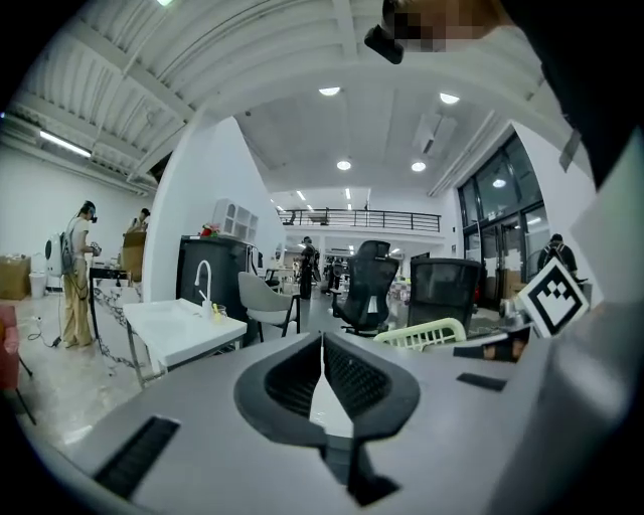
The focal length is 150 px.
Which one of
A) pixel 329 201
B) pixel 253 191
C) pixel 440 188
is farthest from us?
pixel 329 201

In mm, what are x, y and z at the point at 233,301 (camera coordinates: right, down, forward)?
(-759, 372, 1183)

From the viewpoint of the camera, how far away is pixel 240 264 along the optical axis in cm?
128.7

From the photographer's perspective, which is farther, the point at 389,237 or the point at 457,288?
the point at 389,237

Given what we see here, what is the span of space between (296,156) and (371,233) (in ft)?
15.869

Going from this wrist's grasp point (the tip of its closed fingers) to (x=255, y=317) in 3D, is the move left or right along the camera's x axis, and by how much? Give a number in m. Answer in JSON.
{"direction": "left", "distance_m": 0.538}

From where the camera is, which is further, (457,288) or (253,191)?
(253,191)

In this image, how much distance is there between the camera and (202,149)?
1.090m

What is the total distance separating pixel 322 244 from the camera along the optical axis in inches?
256.37

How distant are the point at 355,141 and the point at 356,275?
592.0 cm

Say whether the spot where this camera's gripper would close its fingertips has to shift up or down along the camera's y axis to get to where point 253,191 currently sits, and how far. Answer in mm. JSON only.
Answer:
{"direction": "up", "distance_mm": 1653}

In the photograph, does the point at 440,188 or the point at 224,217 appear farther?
the point at 440,188

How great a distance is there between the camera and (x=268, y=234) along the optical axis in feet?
13.396

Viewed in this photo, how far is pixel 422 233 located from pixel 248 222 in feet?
21.214

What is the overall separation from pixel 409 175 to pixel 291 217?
19.708 feet

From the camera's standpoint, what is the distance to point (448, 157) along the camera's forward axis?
415.1 cm

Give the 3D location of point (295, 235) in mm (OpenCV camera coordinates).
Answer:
(-1214, -1039, 6873)

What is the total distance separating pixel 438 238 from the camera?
5.574 metres

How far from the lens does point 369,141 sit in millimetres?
4777

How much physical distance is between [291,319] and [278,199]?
833.9 cm

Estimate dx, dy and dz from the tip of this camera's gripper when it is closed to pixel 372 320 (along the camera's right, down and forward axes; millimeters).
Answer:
(476, 536, 1231)

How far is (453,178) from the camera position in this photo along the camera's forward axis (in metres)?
4.292

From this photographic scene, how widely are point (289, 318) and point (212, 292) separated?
65.7 centimetres

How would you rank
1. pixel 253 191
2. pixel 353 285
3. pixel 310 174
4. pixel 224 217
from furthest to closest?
pixel 310 174 > pixel 253 191 > pixel 224 217 > pixel 353 285

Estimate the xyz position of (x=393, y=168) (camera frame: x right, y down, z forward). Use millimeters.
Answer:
(3243, -4050, 5865)

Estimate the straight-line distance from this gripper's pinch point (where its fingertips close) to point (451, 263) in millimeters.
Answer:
1117

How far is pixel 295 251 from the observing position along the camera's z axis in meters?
7.102
